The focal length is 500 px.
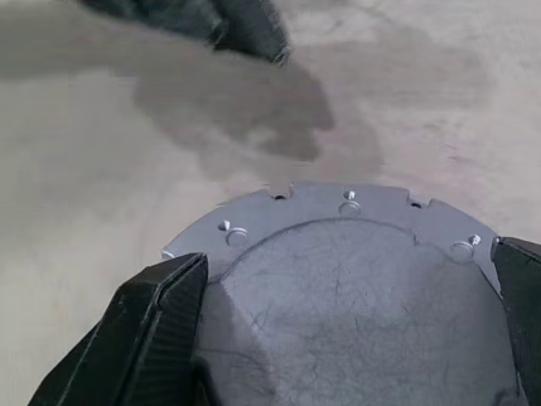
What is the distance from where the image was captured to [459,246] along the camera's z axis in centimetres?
10.6

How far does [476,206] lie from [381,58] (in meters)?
0.091

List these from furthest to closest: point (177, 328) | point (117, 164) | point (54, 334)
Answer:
point (117, 164)
point (54, 334)
point (177, 328)

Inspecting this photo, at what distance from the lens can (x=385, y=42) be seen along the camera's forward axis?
9.05 inches

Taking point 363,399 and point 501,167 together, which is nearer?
point 363,399

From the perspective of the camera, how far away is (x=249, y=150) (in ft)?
0.614

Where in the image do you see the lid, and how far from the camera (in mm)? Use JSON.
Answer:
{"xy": [348, 327], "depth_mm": 93}

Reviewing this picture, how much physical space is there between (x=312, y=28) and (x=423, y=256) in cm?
16.5

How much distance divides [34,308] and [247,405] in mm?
87

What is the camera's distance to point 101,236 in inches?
6.35

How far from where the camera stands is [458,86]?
20.8 cm

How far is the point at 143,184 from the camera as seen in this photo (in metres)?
0.177

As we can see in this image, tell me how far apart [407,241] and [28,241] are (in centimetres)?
12.0

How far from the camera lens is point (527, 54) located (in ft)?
0.722

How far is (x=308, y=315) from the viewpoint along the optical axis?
0.312 ft

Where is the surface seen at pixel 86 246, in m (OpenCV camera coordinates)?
(-0.058, 0.014, 0.158)

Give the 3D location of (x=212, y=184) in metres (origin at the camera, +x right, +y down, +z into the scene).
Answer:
(-0.020, -0.006, 0.176)
